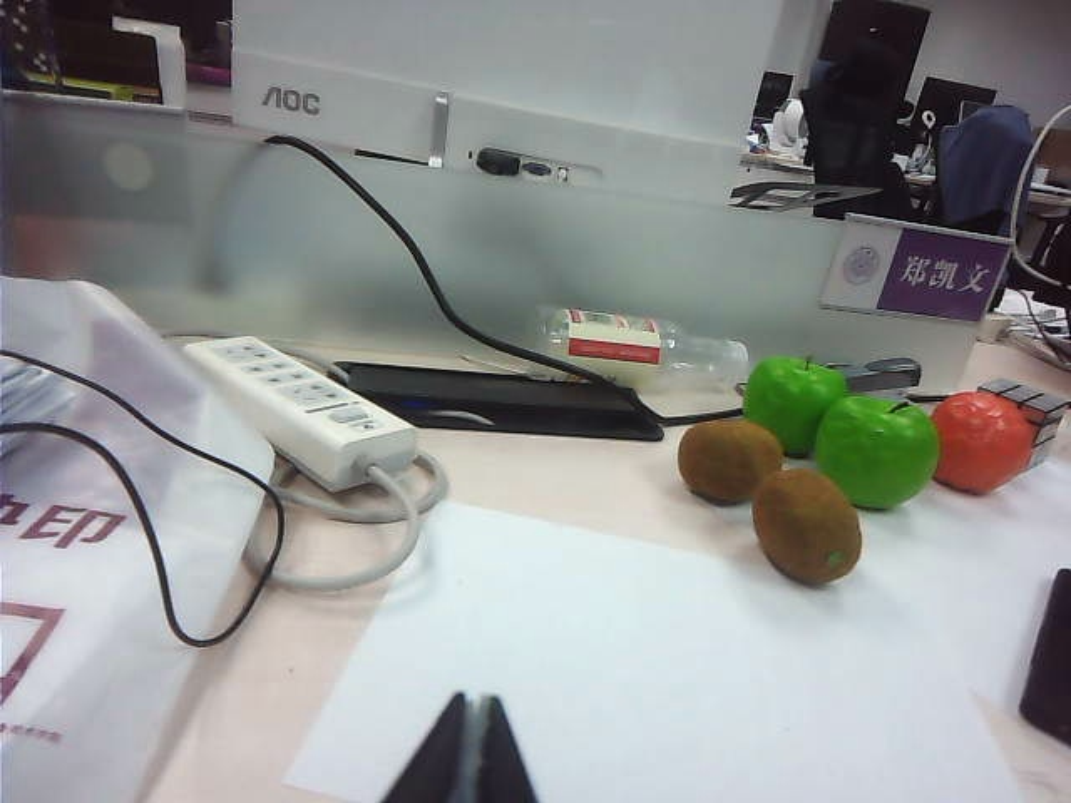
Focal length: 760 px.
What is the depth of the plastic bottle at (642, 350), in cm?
66.1
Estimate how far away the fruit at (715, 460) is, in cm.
50.4
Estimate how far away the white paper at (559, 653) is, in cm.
39.0
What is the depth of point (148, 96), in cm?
80.9
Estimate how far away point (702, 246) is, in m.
0.691
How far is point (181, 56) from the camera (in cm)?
87.5
